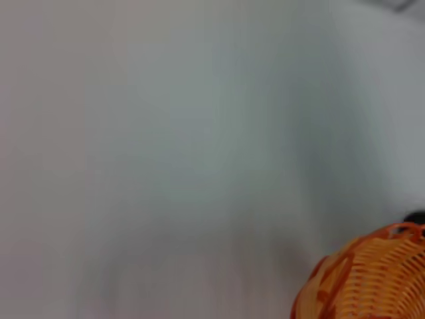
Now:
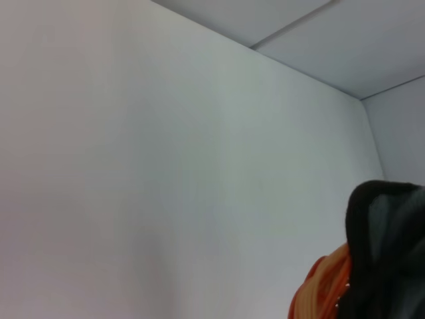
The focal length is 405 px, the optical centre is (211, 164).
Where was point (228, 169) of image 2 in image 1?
[374, 154]
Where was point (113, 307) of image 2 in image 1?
[277, 289]
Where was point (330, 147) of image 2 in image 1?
out of view
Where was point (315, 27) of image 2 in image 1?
out of view
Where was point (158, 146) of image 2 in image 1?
[302, 136]
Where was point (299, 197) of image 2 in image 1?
out of view
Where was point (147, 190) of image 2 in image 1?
[296, 179]
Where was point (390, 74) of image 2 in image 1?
out of view
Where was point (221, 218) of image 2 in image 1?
[371, 204]
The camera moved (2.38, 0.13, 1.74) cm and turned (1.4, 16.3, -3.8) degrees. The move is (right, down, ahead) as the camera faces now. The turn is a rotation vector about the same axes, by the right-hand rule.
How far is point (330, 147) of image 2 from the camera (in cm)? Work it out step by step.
Match in image 1: out of view, so can't triangulate
Depth: about 60.4 cm
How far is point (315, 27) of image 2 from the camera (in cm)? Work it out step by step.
Match in image 1: out of view, so can't triangulate
Depth: about 49.5 cm
